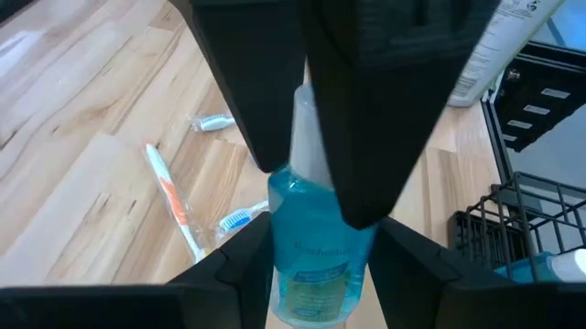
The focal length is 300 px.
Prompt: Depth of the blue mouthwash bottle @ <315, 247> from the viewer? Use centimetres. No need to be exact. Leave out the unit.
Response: 8

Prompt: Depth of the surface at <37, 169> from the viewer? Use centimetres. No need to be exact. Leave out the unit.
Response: 31

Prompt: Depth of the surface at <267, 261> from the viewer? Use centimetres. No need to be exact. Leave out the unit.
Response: 8

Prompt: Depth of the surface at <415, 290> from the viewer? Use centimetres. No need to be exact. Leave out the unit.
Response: 7

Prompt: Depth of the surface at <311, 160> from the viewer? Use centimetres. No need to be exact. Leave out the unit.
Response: 7

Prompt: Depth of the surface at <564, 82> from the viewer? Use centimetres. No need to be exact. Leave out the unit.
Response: 51

